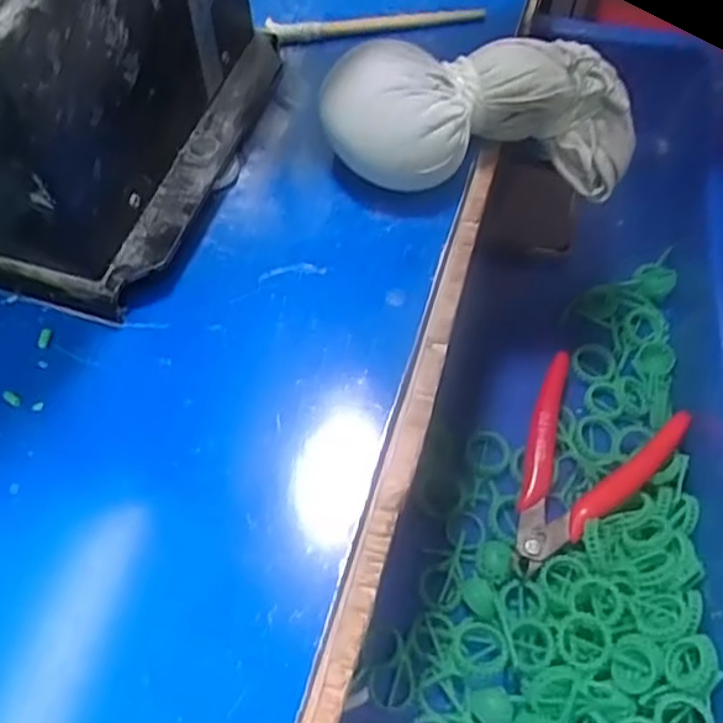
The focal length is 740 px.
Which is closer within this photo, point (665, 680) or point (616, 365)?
point (665, 680)

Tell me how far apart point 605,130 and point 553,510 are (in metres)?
0.19

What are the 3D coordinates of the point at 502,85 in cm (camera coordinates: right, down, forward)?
(5.6, -10.8, 29.0)

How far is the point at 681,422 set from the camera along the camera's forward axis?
0.38 meters

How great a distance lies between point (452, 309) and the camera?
0.28 meters

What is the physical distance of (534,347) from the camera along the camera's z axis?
458 millimetres

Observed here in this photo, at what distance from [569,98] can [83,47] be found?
7.41 inches

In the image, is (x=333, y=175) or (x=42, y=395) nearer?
(x=42, y=395)

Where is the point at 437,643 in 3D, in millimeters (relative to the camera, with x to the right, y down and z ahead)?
(35, 129, 337)

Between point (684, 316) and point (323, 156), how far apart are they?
0.779 ft

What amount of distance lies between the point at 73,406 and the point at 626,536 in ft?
0.85

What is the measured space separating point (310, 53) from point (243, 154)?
2.84 inches

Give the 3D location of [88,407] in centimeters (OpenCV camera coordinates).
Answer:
(-9.5, 1.6, 25.6)

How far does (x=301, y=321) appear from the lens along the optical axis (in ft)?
0.90

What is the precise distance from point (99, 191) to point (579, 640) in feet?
0.91

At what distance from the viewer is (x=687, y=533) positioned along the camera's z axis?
1.185 feet

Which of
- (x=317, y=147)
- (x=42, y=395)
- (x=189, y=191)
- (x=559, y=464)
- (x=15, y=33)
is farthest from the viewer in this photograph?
(x=559, y=464)

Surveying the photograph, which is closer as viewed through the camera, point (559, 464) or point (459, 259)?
point (459, 259)

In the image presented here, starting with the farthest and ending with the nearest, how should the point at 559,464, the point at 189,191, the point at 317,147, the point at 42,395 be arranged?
the point at 559,464
the point at 317,147
the point at 189,191
the point at 42,395

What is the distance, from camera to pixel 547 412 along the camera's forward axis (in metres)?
0.39

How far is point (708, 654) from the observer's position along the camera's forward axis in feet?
1.05

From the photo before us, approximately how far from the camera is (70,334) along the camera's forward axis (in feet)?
0.89

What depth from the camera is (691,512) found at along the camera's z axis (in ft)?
1.20
